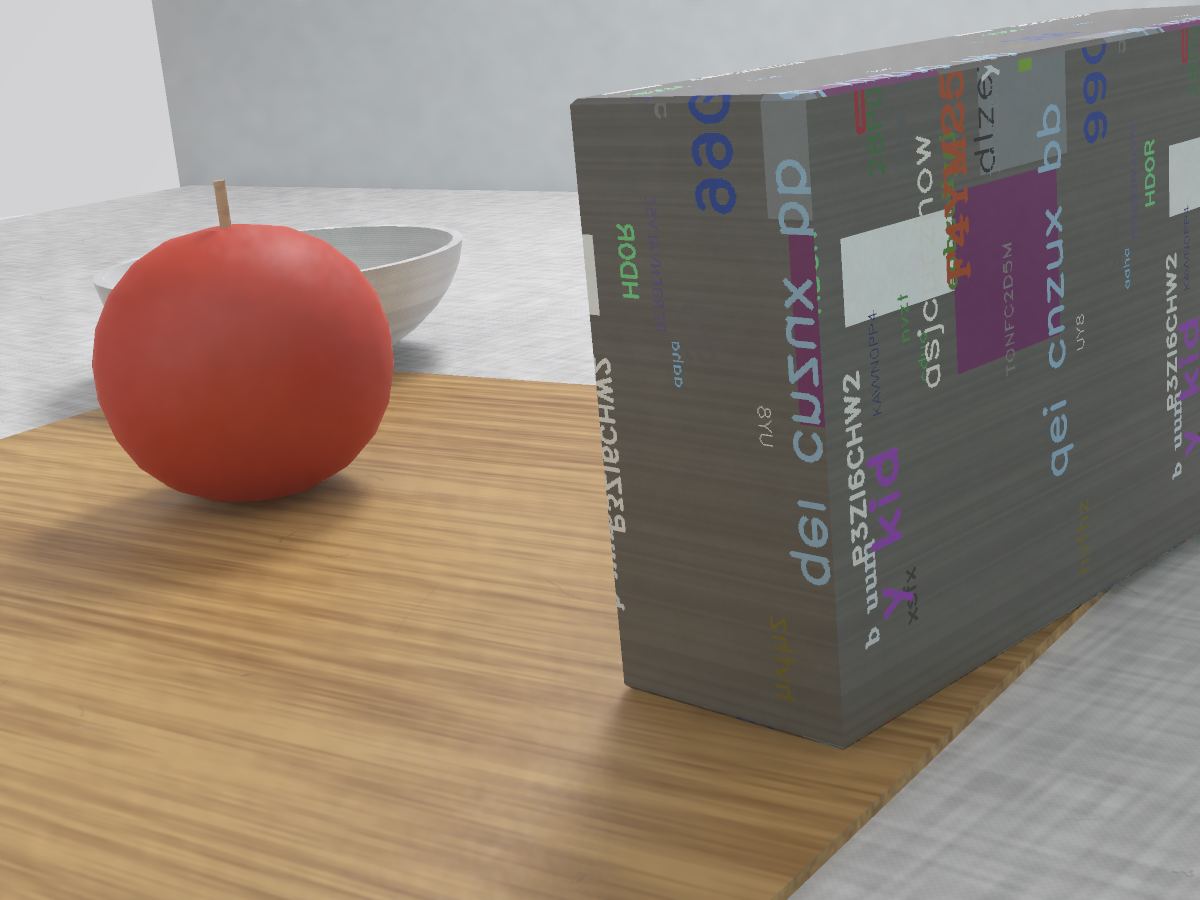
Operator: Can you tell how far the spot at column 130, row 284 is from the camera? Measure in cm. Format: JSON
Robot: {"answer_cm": 37.2}
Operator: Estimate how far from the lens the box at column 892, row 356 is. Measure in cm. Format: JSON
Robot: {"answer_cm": 24.0}
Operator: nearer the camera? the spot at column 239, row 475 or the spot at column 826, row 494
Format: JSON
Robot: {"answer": "spot at column 826, row 494"}
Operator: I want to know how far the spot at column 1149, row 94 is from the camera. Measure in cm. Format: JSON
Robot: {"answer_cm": 28.2}
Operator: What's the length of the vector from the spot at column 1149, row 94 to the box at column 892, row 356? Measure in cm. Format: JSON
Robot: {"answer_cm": 7.8}
